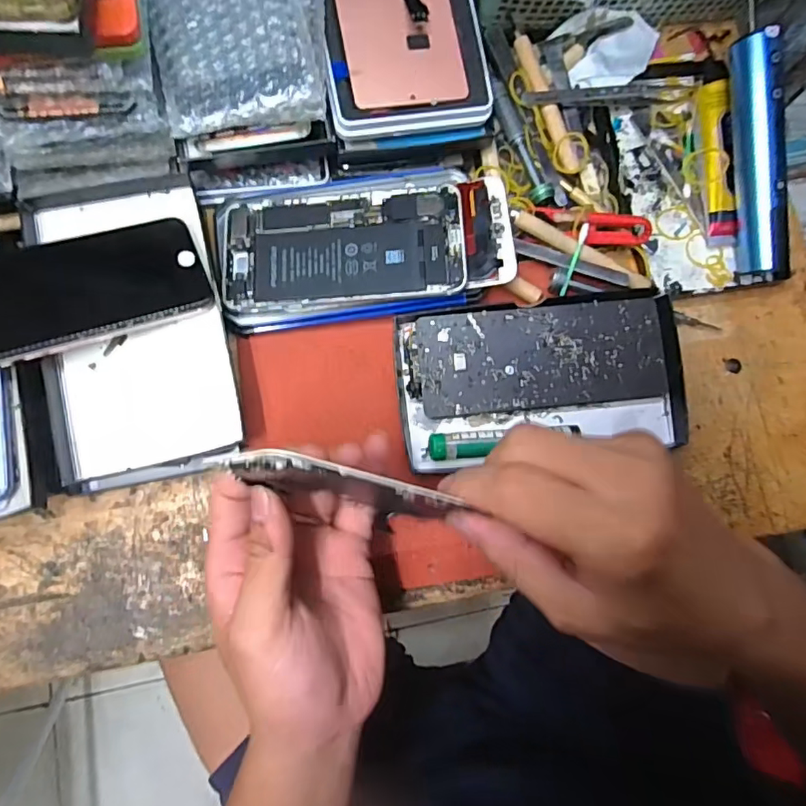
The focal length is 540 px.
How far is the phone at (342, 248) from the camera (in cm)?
35.1
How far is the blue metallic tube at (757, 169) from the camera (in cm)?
36.9
